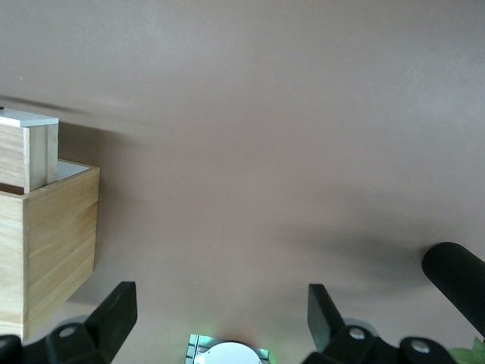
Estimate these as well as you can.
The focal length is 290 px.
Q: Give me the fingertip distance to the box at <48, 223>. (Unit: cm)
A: About 43.3 cm straight-line.
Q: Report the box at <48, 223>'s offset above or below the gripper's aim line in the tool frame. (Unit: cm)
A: It's 4.0 cm down in the gripper's frame.
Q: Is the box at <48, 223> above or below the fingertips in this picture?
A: In the picture, the box at <48, 223> is above the fingertips.
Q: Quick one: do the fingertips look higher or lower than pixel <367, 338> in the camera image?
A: In the camera image, the fingertips appear higher than pixel <367, 338>.
